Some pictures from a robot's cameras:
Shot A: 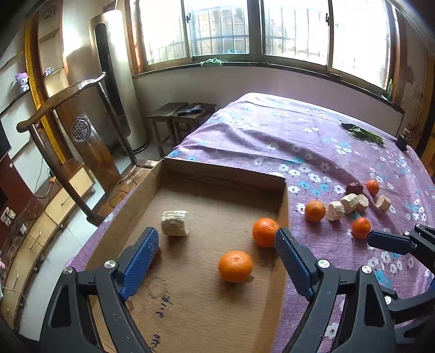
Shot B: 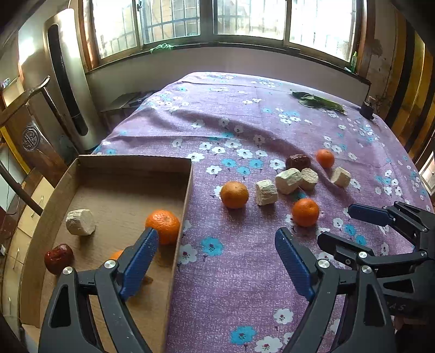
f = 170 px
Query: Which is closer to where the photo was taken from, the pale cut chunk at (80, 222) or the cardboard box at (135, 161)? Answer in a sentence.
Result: The pale cut chunk is nearer the lens.
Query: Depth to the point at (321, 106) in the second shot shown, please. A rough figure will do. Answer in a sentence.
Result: It's 411 mm away.
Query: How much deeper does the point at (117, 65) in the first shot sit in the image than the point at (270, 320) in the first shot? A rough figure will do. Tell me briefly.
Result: 993 mm, approximately.
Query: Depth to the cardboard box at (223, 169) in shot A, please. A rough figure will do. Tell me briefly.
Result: Roughly 252 mm from the viewpoint.
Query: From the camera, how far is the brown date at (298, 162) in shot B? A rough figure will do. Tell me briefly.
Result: Roughly 220 mm from the viewpoint.
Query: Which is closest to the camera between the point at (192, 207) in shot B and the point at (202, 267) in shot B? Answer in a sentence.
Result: The nearer one is the point at (202, 267) in shot B.
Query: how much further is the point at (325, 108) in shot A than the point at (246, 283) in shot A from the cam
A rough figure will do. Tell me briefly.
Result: Around 396 mm deeper.
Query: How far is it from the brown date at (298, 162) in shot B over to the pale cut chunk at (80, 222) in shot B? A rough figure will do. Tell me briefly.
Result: ~293 mm
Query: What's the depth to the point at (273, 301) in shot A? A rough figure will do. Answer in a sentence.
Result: I'd say 132 mm.
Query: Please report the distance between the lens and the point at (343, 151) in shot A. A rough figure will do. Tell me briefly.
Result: Around 341 mm.
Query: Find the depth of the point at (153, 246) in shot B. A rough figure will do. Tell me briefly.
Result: 102 mm, roughly.
